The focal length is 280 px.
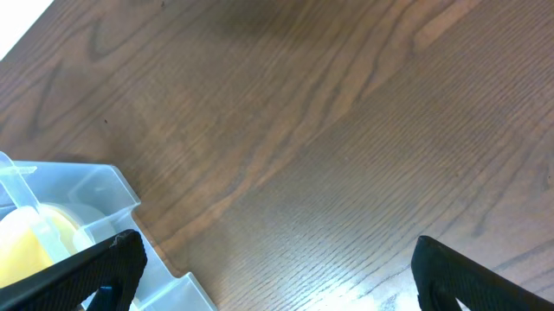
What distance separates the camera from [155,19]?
1.089ft

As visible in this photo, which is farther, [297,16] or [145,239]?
[145,239]

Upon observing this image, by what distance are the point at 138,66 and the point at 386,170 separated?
12.20 inches

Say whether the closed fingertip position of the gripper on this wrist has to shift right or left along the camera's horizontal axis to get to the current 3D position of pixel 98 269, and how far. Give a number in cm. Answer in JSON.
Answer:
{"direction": "left", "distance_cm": 4.6}

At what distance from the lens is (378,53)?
288 mm

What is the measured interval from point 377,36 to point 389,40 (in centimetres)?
1.2

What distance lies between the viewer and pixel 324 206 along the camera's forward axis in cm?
30.4

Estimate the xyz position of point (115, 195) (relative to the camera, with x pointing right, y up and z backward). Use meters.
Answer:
(-0.195, -0.051, -0.342)

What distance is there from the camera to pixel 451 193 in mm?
281

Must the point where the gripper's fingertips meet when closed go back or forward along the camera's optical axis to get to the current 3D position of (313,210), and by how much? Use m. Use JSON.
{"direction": "forward", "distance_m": 0.211}

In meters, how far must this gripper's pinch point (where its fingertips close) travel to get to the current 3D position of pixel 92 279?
0.052

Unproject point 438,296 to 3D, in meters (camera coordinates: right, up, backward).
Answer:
(0.048, -0.042, -0.082)

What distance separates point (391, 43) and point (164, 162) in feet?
0.937

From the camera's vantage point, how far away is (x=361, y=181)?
0.296 m

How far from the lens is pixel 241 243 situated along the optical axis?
0.322 meters

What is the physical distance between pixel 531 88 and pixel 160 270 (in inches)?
17.33

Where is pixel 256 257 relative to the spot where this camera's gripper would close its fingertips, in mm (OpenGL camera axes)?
(-20, -83, -225)

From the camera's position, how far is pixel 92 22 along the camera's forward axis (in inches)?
13.69

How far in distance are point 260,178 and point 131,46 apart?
225 mm

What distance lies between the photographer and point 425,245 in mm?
88

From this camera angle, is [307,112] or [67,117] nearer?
[307,112]

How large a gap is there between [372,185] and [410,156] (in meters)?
0.048

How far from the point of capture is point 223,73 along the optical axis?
31.9cm

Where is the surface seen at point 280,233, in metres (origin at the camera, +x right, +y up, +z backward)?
(0.007, -0.089, -0.314)

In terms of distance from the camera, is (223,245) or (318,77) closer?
(318,77)
